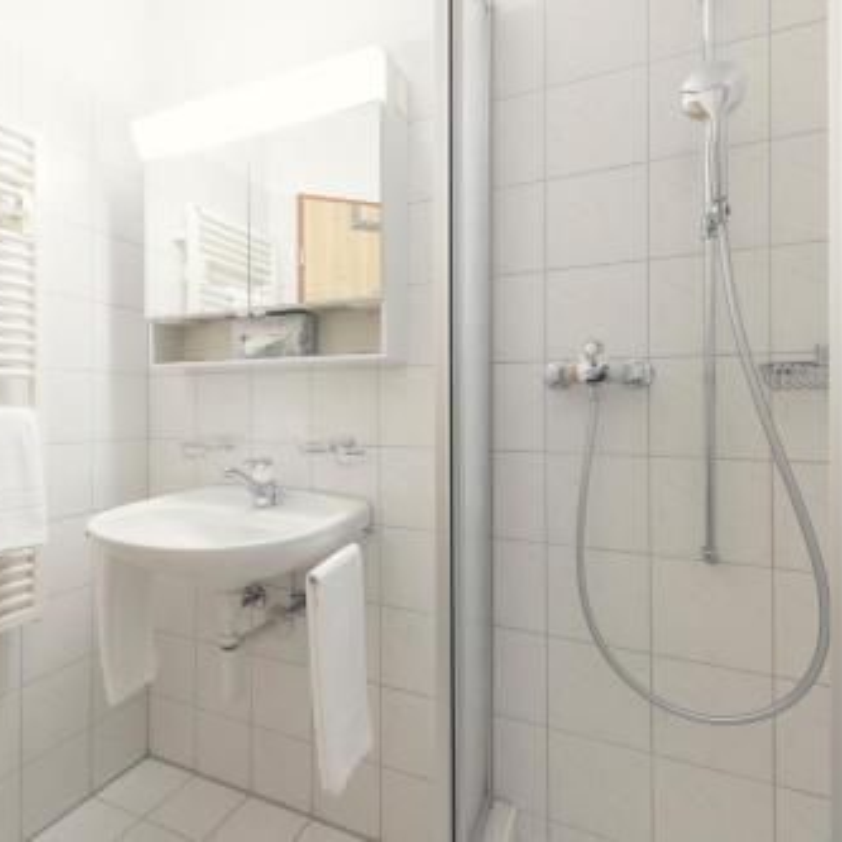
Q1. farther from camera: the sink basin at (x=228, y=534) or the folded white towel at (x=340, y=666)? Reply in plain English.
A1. The sink basin.

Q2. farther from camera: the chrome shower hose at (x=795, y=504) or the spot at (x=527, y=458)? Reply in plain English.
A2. The spot at (x=527, y=458).

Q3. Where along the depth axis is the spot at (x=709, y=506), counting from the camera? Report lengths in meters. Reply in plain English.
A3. That's 1.23 m.

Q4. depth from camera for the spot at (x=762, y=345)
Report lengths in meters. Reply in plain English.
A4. Roughly 1.19 m.

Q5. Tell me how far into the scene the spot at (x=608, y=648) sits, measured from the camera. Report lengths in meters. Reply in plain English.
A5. About 1.31 m from the camera.

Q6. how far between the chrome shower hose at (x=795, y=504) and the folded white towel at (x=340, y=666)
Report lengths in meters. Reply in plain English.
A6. roughly 0.83 m

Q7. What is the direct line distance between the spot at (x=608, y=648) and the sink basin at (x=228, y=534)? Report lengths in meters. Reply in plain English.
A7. roughly 0.83 m

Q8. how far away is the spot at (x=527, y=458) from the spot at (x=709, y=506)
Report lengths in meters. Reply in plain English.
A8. Estimated: 0.34 m.

